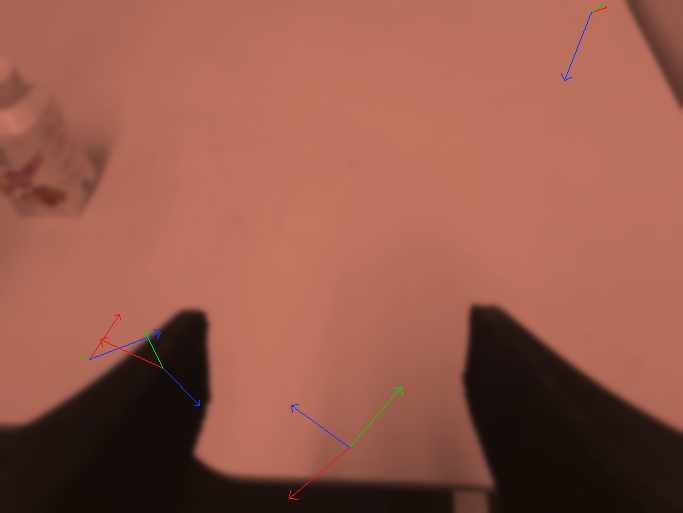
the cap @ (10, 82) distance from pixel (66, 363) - 197 millimeters.
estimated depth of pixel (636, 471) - 62 millimeters.
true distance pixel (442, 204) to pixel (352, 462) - 221 millimeters.
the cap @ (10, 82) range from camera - 363 millimeters.
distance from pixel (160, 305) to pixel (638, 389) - 339 millimeters.
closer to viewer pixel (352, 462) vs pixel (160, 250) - Pixel (352, 462).
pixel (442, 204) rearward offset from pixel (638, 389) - 97 millimeters.
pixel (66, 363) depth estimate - 365 millimeters.
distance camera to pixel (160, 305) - 392 millimeters.
